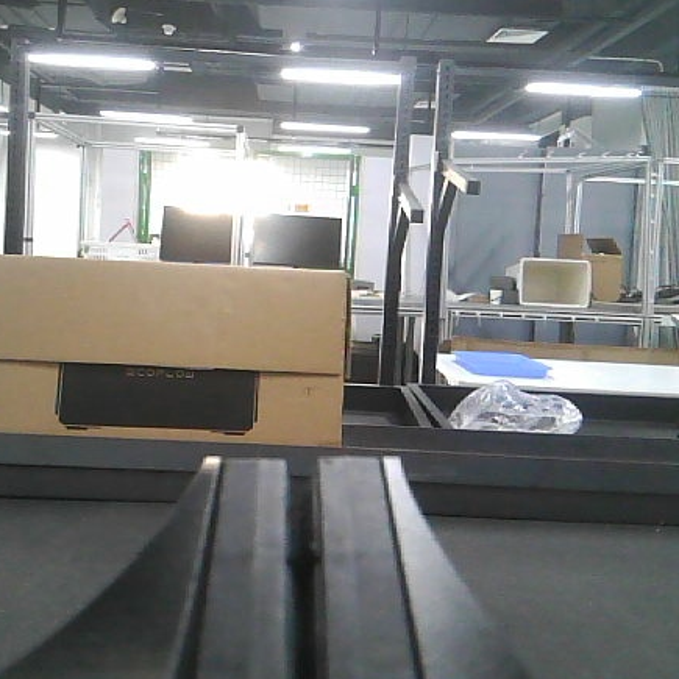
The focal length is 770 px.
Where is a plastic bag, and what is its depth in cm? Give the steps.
Location: (500, 408)
Endpoints: (458, 404), (578, 409)
Size in pixels = sqrt((578 - 458)^2 + (409 - 404)^2) = 120 px
True size: about 26.3 cm
Depth = focal length * true size / size in pixels = 770 * 26.3 / 120 = 168.8 cm
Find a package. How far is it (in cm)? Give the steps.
Location: (83, 347)
Endpoints: (152, 437), (160, 264)
Size in pixels = sqrt((160 - 152)^2 + (437 - 264)^2) = 173 px
True size: about 21.8 cm
Depth = focal length * true size / size in pixels = 770 * 21.8 / 173 = 97.0 cm
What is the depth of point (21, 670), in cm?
7.0
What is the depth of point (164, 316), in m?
0.970
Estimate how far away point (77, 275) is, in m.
0.961
